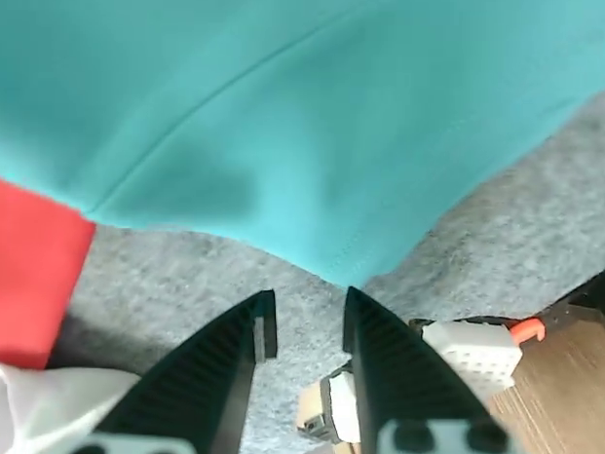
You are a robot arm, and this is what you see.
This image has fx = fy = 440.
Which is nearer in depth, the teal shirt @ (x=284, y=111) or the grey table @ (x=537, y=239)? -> the teal shirt
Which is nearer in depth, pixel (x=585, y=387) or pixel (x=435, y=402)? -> pixel (x=435, y=402)
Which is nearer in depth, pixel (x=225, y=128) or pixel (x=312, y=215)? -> pixel (x=225, y=128)
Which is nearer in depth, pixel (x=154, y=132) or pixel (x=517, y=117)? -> pixel (x=154, y=132)
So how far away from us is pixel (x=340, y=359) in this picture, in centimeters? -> 21.1 cm
